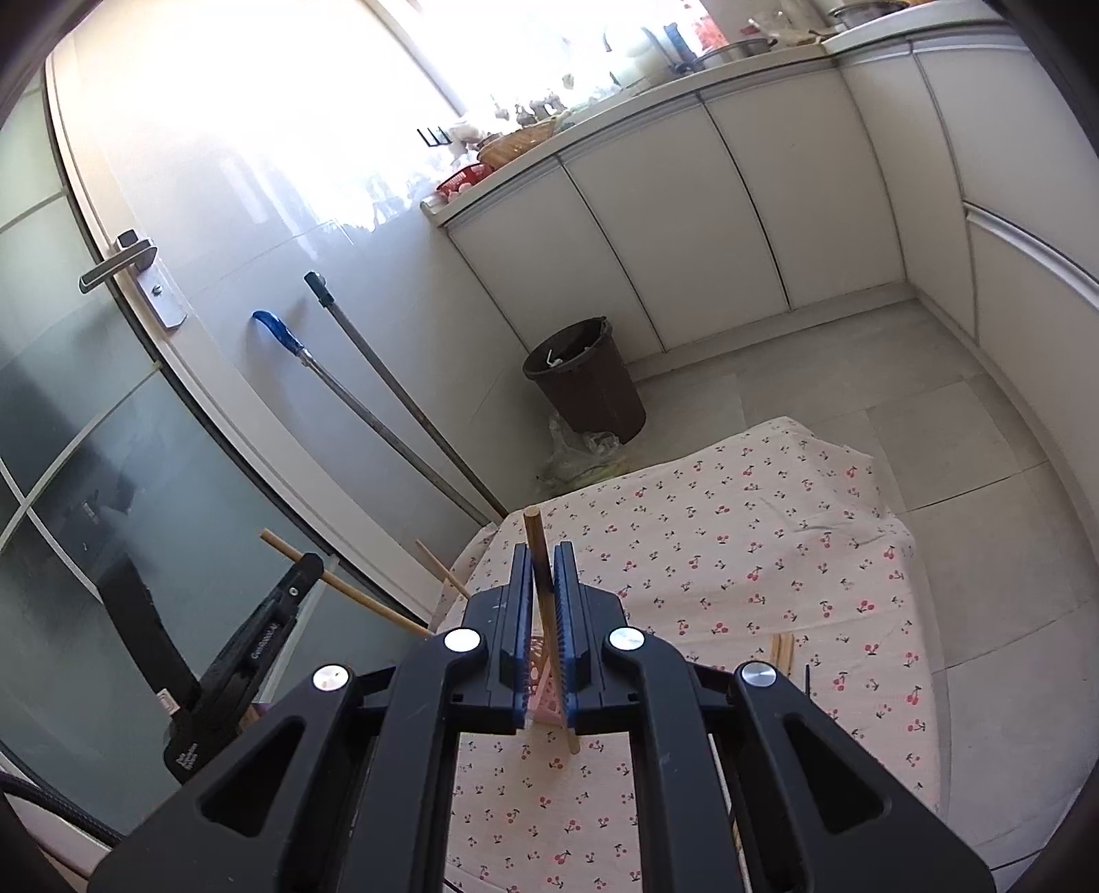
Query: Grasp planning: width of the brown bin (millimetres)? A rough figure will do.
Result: approximately 210 mm
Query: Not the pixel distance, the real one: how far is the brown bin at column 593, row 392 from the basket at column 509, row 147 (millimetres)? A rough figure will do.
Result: approximately 753 mm
